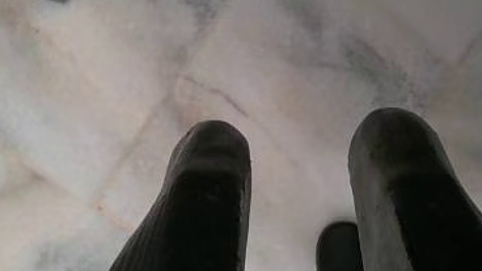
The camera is 25.0 in above the floor.
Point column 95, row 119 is 0.0 in above the floor.
